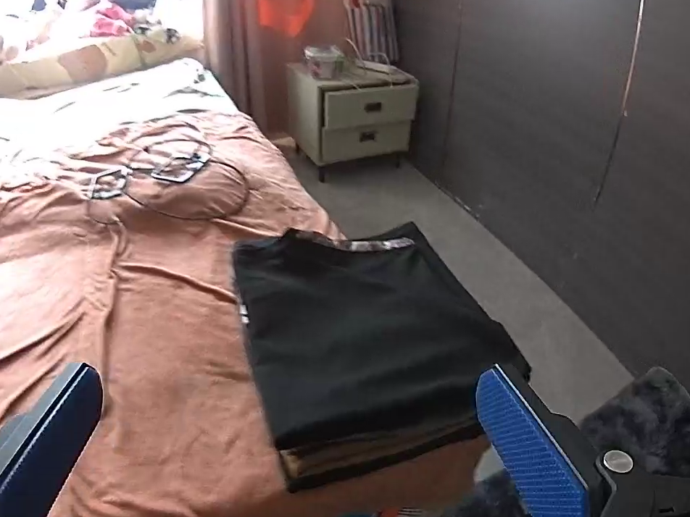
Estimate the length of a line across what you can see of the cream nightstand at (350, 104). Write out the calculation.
True size ≈ 33.4 cm
Endpoints: (345, 161), (354, 68)
Apparent size = √((354 - 345)² + (161 - 68)²) = 93 px
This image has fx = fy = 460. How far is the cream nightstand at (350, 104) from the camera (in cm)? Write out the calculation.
Depth = focal length · true size / apparent size = 460 · 33.4 / 93 = 165.2 cm
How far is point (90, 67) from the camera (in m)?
1.370
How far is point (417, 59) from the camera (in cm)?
153.7
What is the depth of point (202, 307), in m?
0.555
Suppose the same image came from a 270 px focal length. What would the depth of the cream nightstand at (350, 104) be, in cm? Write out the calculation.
Depth = focal length · true size / apparent size = 270 · 33.4 / 93 = 97.0 cm
